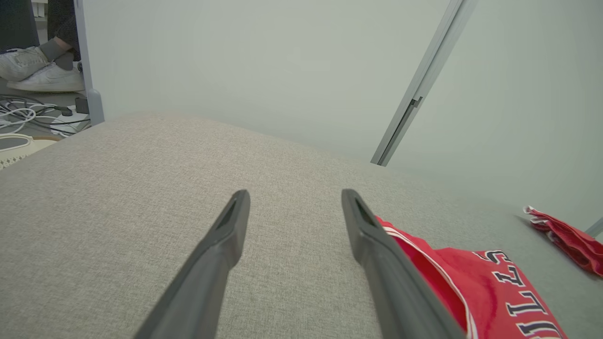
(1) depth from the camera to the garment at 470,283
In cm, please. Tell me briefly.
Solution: 23.1 centimetres from the camera.
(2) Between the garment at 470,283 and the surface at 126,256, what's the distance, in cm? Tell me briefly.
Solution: Estimated: 32.5 centimetres.
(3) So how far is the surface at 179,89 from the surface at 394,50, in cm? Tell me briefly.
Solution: Somewhere around 62.9 centimetres.
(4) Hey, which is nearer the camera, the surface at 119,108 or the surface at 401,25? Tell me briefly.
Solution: Looks like the surface at 401,25.
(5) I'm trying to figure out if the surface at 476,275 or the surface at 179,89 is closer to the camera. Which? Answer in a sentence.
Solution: The surface at 476,275 sits closer.
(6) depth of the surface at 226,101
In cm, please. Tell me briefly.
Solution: About 70.9 centimetres.
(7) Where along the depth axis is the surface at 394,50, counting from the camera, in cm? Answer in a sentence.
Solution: The surface at 394,50 sits about 63.0 centimetres away.
